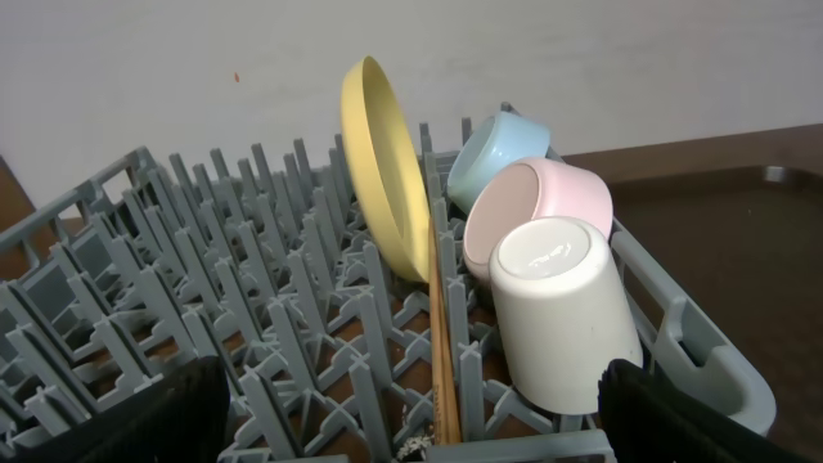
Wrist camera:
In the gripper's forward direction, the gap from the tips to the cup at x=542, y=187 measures 18.7 cm.
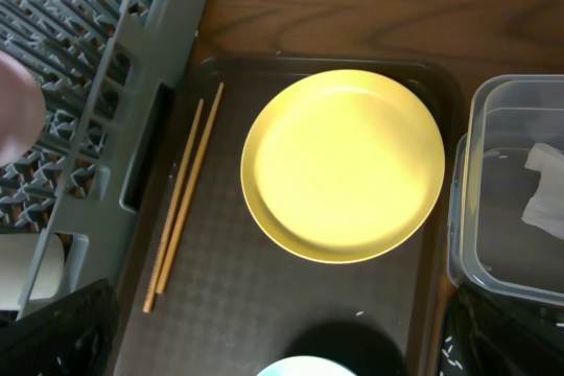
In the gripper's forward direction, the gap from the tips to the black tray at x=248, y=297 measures 17.9 cm.
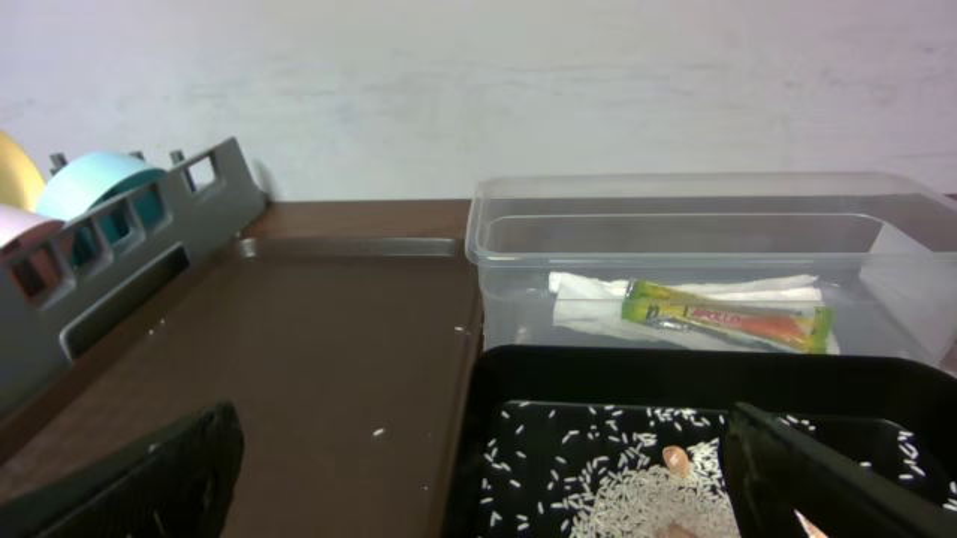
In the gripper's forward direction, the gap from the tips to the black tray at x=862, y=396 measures 15.9 cm.
